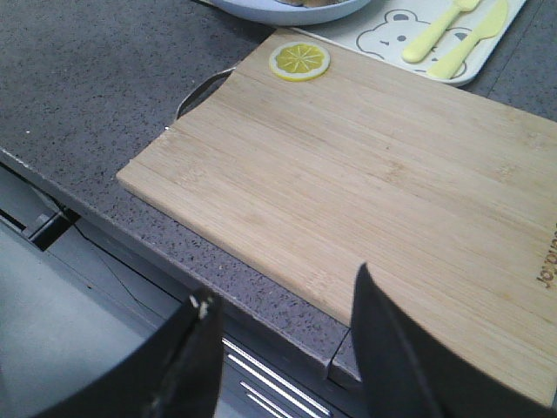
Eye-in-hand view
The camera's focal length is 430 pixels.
gripper-frame up/down to the plate @ [314, 15] ... up: 9 centimeters
fingers to the plate @ [314, 15] forward along the gripper's pointing direction ... 37 centimeters
the plate @ [314, 15] lateral side relative to the gripper ... right
